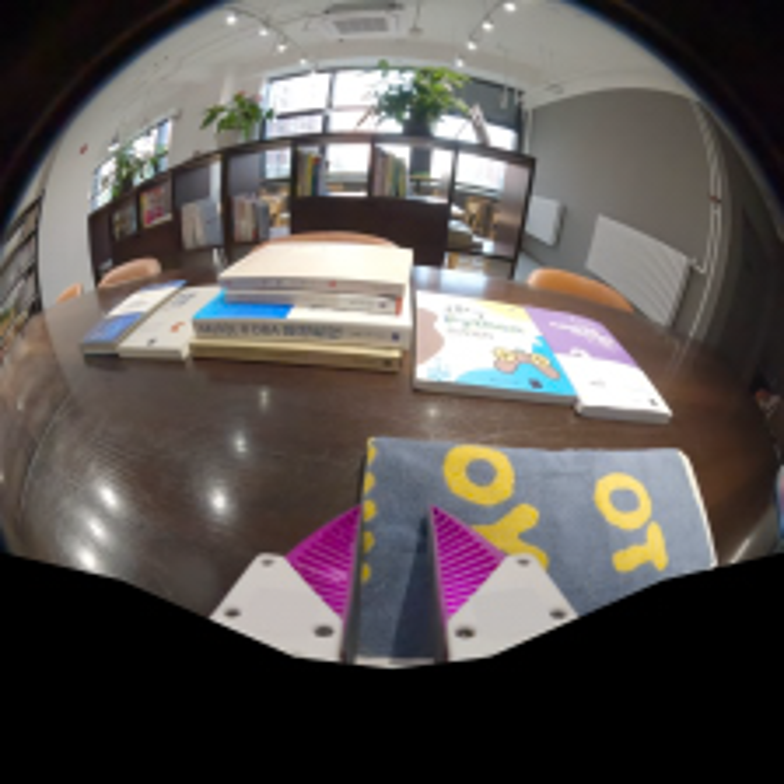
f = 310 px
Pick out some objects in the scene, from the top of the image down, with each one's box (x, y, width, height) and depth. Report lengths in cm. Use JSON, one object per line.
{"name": "dark wooden bookshelf", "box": [88, 133, 448, 151], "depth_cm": 123.4}
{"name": "white radiator", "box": [525, 196, 39, 49], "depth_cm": 359.3}
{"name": "thick book", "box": [220, 242, 193, 56], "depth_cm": 32.6}
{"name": "orange chair", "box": [525, 270, 109, 42], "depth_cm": 69.3}
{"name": "thick book", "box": [119, 287, 101, 73], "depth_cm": 33.4}
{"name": "thick book", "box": [413, 290, 165, 116], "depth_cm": 35.7}
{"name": "thick book", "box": [192, 290, 221, 60], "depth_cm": 30.3}
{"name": "thick book", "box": [224, 290, 178, 25], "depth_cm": 31.9}
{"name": "thick book", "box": [525, 308, 147, 116], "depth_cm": 32.8}
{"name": "thick book", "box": [189, 340, 213, 31], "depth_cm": 31.8}
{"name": "thick book", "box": [357, 438, 361, 227], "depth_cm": 17.3}

